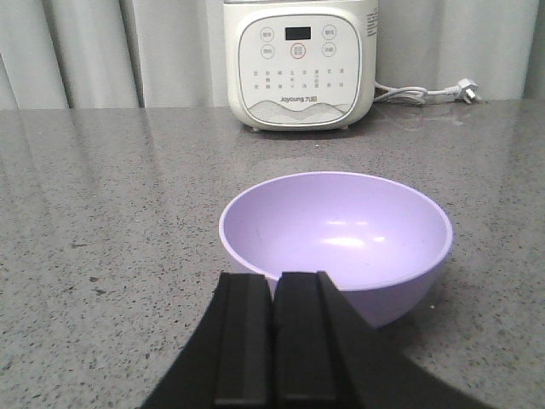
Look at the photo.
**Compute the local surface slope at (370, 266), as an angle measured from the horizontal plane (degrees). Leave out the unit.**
19

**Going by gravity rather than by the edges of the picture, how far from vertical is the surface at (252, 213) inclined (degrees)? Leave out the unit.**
25

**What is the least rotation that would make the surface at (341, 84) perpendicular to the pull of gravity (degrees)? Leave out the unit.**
87

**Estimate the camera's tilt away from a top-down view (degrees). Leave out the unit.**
62

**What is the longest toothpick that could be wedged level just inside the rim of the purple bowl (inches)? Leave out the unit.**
5.1

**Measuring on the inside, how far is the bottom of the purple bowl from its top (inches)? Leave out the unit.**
1.9

